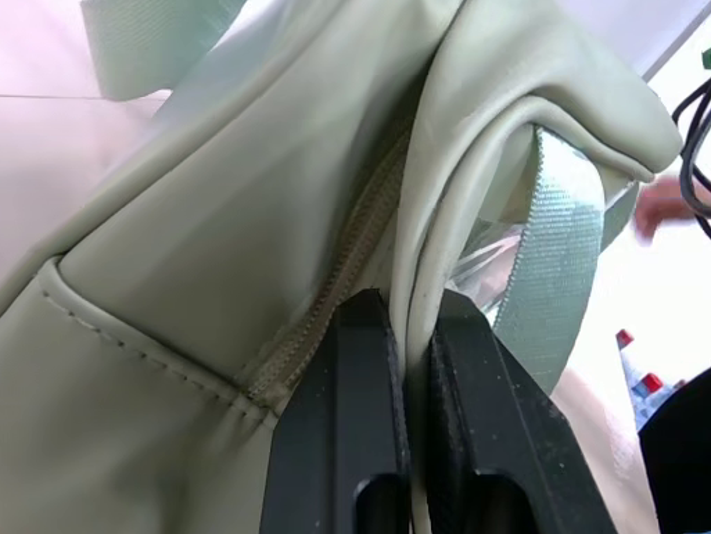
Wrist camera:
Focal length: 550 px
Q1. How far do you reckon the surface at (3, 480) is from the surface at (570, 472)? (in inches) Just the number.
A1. 3.3

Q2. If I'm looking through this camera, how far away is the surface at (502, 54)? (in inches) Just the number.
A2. 3.7

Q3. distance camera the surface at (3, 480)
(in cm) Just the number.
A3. 8.5

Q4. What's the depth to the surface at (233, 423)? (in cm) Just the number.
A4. 9.5

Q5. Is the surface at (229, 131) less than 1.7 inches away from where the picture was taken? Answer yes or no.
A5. No.

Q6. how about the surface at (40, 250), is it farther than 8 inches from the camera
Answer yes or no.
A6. No.

